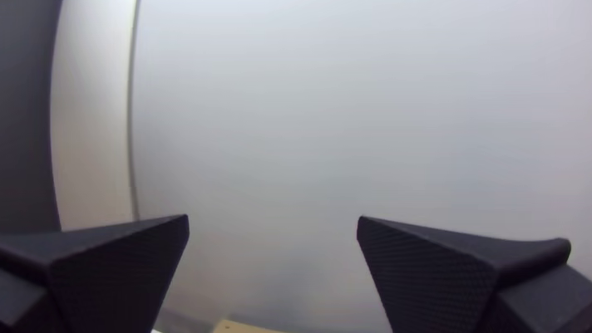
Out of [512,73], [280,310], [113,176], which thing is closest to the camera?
[512,73]

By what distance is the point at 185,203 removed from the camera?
2.423ft

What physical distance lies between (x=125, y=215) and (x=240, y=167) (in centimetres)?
46.9

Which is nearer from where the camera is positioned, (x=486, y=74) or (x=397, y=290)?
(x=397, y=290)

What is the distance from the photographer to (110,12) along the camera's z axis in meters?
0.731

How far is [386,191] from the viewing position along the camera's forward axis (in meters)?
0.608

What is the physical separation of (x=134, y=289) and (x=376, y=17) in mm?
655

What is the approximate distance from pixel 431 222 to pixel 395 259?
0.586 meters

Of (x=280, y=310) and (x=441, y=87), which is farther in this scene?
(x=280, y=310)

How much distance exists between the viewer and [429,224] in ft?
1.946

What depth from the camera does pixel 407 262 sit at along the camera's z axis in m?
0.078

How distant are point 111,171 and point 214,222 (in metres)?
0.418

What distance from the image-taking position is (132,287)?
6.3 cm

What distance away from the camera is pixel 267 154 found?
0.662 metres

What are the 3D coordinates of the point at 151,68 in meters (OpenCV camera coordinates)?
(-0.411, -0.280, 0.714)

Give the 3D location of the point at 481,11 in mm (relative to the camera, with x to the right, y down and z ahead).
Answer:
(441, -348, 490)

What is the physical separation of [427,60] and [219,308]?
0.852 meters

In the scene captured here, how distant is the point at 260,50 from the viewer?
2.078ft

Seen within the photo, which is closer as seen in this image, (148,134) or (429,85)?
(429,85)

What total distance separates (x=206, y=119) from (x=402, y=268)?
678mm

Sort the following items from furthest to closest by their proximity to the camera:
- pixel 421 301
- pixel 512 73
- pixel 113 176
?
pixel 113 176 > pixel 512 73 > pixel 421 301

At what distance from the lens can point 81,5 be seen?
30.21 inches

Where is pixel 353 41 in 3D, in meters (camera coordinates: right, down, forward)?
(0.132, -0.274, 0.580)
